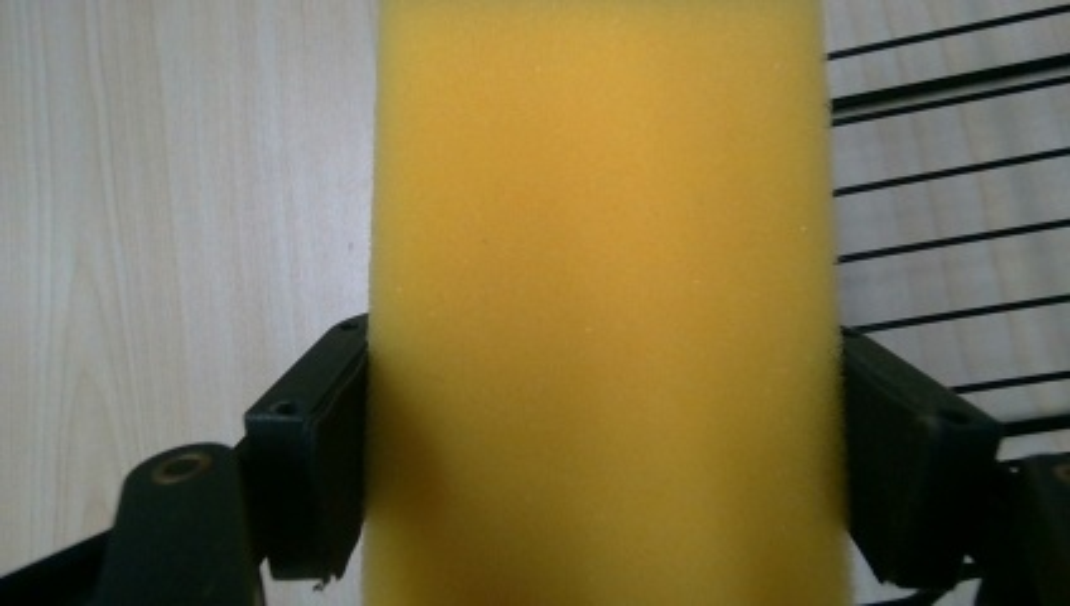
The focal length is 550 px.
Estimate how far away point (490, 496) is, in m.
0.07
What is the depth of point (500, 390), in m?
0.07
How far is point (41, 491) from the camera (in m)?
0.19
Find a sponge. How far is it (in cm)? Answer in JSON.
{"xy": [604, 304], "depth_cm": 7.3}
